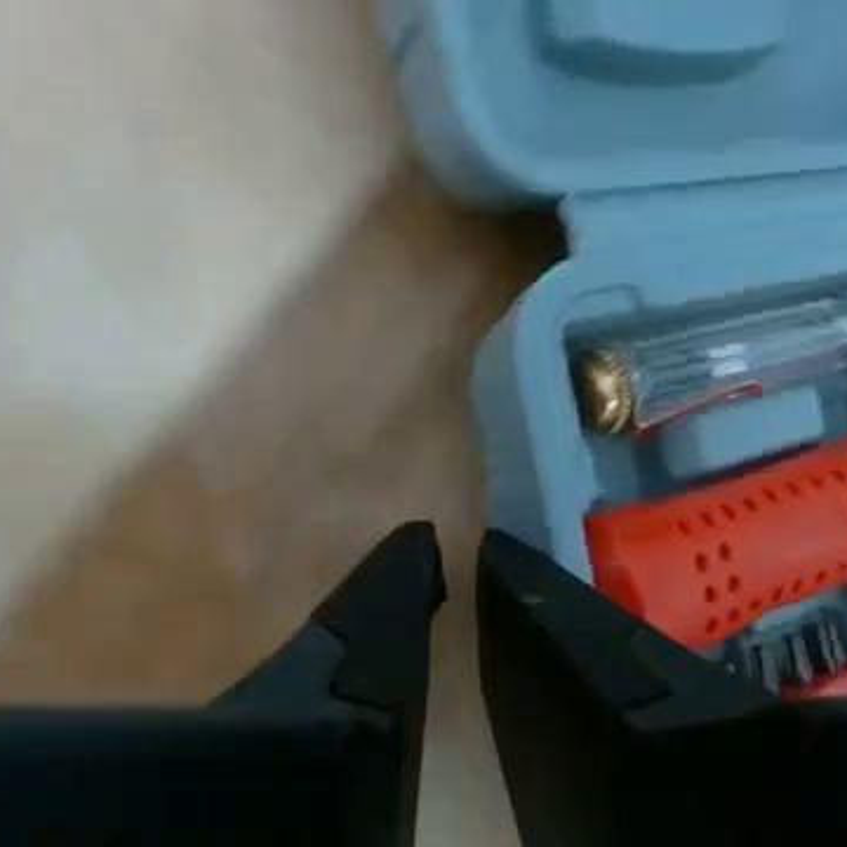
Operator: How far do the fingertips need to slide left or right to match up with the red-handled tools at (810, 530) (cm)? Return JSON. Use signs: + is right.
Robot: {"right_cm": 5.3}
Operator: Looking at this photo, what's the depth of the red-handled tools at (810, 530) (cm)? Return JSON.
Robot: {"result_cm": 11.4}
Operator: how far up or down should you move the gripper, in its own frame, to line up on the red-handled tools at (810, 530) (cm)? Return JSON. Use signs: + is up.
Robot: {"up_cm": 0.2}
